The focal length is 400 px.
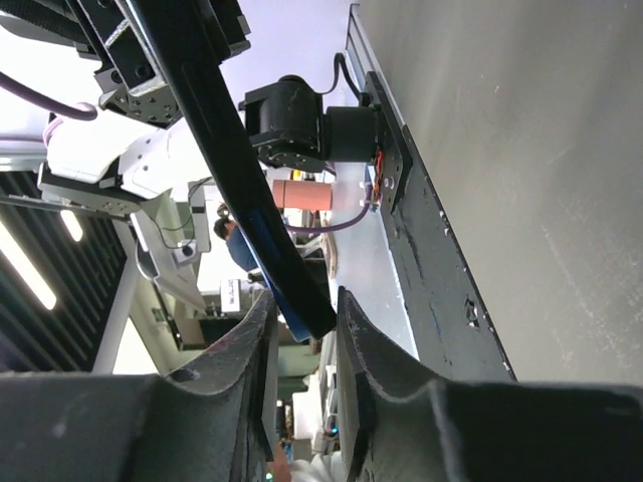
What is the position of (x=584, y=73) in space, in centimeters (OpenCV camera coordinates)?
(10.9, -7.0, 16.1)

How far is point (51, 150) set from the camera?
426mm

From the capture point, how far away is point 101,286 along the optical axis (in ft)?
13.619

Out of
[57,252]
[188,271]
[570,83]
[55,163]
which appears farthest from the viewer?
[57,252]

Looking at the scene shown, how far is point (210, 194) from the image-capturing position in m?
0.921

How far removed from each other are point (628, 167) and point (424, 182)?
203 mm

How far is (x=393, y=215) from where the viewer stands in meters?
0.423

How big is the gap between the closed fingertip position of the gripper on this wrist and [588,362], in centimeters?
12.0

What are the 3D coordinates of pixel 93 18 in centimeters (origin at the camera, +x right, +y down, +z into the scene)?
(-9.9, -9.8, 16.9)

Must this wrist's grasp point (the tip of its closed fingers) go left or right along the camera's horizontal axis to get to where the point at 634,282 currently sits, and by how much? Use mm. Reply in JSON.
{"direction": "right", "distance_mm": 117}

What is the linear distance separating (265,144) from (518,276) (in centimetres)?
27.8

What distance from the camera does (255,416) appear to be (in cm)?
8.1

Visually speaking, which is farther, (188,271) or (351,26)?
(188,271)

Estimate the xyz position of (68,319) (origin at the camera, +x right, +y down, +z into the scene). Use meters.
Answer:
(-2.315, 0.693, 3.571)

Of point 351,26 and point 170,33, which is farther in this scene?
point 351,26

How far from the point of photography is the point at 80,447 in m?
0.031

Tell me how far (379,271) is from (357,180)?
191mm

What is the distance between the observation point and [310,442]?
1.023 metres

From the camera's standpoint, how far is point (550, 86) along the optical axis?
0.594ft

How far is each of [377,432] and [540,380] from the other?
17.0 centimetres

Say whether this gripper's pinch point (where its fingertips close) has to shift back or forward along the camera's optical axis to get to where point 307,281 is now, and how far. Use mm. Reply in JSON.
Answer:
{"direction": "back", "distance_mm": 26}

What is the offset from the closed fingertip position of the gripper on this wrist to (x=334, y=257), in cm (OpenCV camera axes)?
(3.1, 0.8, 68.5)

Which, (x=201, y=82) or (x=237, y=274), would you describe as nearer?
(x=201, y=82)

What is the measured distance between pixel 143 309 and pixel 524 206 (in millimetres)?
5173

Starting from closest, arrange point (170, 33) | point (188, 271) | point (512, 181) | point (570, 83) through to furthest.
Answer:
point (170, 33) < point (570, 83) < point (512, 181) < point (188, 271)

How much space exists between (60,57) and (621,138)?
2.499 feet

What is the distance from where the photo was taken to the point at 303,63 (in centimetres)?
70.5
